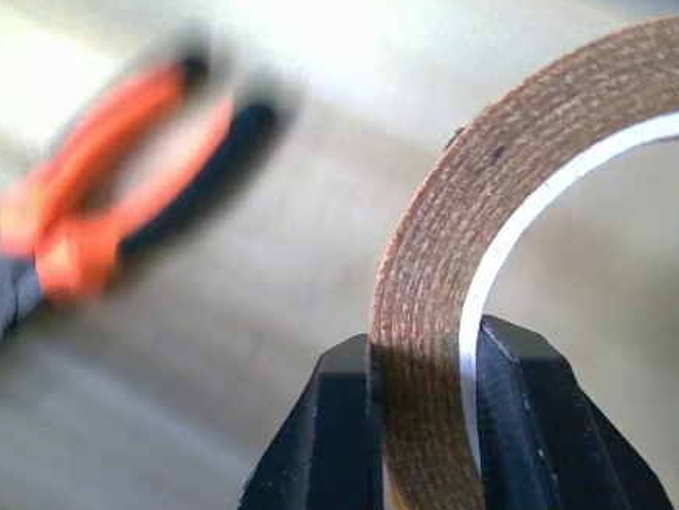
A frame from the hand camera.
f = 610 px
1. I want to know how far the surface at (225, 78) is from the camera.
Approx. 24.2 centimeters
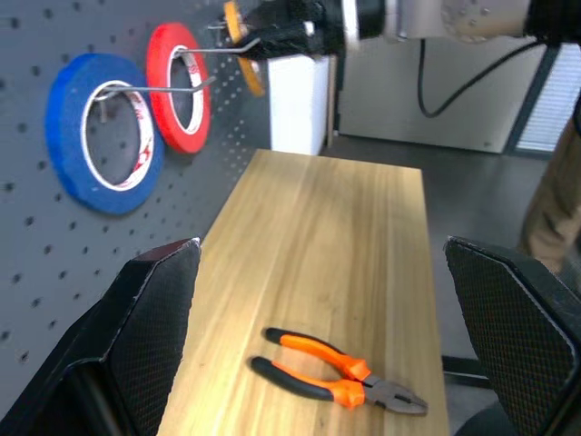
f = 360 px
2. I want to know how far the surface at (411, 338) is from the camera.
Approx. 35.4 centimeters
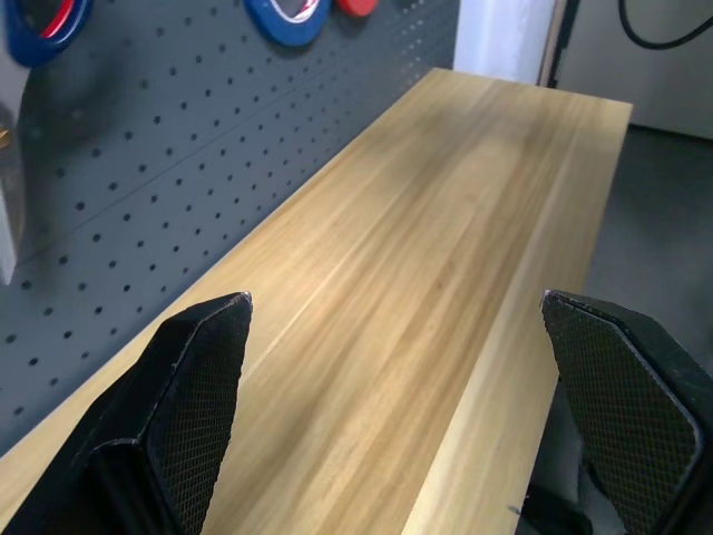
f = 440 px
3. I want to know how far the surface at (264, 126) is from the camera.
Approx. 38.5 centimeters
